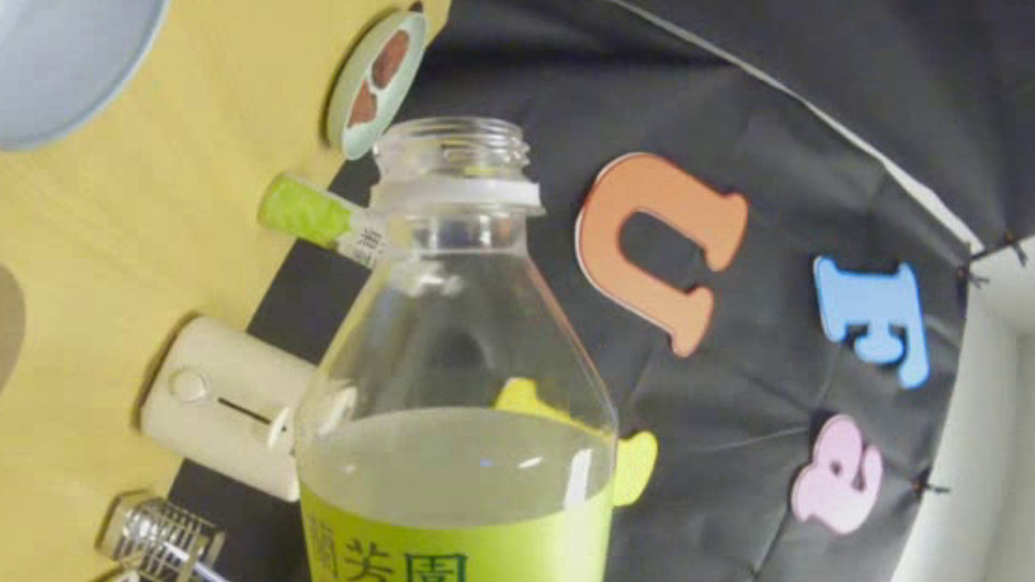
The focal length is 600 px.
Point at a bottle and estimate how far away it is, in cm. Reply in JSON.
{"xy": [455, 486], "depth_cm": 8.9}
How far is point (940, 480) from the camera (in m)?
1.083
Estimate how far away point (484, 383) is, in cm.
9.4
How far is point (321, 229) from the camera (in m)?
0.552
